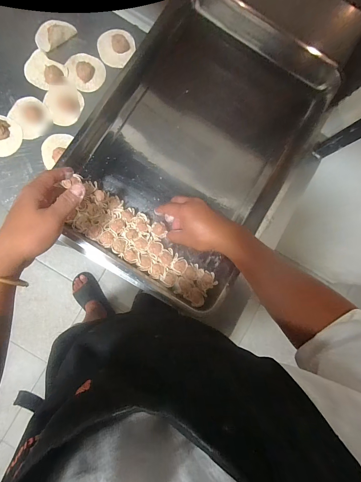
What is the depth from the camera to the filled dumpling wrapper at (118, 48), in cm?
52.7
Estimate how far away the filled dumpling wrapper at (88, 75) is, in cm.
51.5
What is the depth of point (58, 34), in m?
0.505
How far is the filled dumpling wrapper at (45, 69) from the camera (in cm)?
50.7
